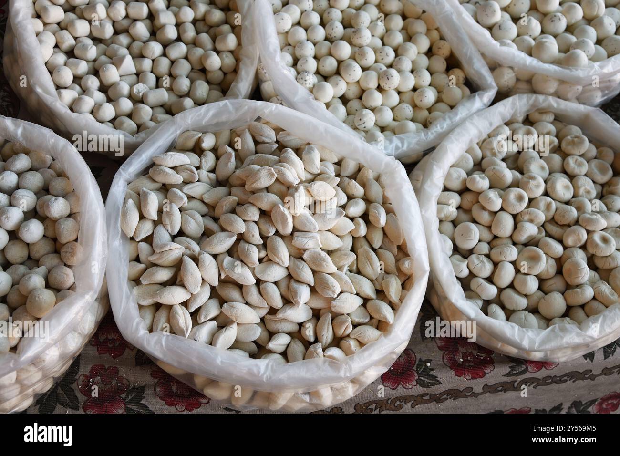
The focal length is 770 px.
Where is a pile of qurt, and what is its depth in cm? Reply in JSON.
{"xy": [264, 246], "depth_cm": 89.9}
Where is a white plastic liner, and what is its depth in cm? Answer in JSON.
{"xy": [262, 370], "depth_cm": 83.3}
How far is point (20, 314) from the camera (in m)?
0.824
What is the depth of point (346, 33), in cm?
111.2
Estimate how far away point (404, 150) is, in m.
1.025
